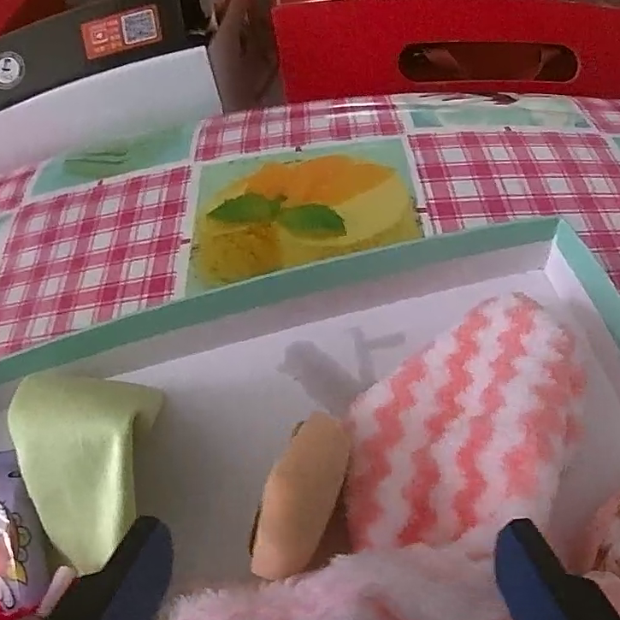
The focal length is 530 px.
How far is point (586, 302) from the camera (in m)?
0.192
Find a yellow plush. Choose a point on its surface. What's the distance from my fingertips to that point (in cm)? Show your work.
Where the fingertips would meet: at (333, 526), depth ≈ 12.9 cm
Yellow plush: at (301, 497), depth ≈ 13.1 cm
Ahead = object depth - fingertip depth = 13.1 - 12.9 = 0.2 cm
Right of the fingertips ≈ -0.8 cm
Down from the fingertips ≈ -0.7 cm
Distance = √(ahead² + right² + down²) = √(0.2² + (-0.8)² + (-0.7)²) = 1.1 cm
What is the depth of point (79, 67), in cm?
30.3
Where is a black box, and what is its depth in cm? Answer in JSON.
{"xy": [79, 44], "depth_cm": 29.1}
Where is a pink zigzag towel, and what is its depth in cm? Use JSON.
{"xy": [457, 437], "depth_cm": 14.8}
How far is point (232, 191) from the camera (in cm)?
26.1
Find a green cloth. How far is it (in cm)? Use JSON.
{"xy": [79, 445], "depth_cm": 14.4}
